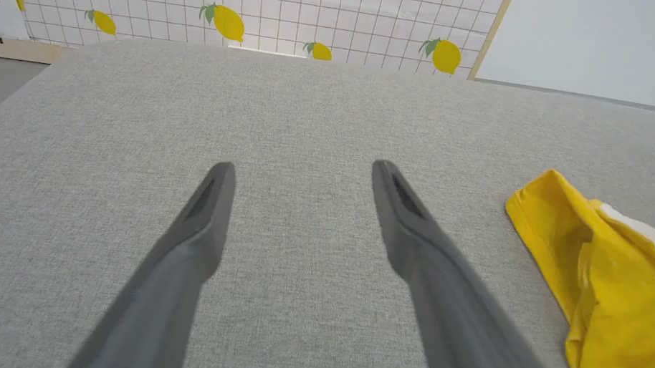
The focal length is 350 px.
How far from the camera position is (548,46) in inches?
43.60

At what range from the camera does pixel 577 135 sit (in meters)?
0.385

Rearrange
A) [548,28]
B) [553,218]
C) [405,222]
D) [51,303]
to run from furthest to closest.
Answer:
[548,28] → [553,218] → [51,303] → [405,222]

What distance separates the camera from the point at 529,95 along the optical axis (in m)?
0.463

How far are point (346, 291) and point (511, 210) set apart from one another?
5.53 inches

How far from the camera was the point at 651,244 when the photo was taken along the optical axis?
209 mm

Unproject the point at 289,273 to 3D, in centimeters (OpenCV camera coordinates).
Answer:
(-2.3, 5.2, 20.9)

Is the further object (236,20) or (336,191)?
(236,20)

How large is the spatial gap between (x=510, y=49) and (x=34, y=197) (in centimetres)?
126.0

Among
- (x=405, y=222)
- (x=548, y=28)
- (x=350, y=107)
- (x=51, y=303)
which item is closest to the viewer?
(x=405, y=222)

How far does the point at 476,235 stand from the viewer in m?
0.252

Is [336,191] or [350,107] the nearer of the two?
[336,191]

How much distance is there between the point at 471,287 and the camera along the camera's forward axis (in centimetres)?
7.0

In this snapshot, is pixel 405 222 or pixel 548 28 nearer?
pixel 405 222

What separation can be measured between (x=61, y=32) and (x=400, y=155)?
1041 millimetres

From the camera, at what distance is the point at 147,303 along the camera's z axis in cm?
6.3

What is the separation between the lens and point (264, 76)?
371mm

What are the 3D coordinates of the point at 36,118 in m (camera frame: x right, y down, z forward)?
(-0.253, -0.056, 0.272)

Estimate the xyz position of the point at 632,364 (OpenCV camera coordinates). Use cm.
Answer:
(15.2, 9.0, 19.1)

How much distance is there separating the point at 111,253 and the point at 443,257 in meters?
0.195

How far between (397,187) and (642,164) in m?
0.395

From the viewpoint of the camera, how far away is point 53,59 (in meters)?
0.903

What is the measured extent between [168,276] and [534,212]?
253 millimetres
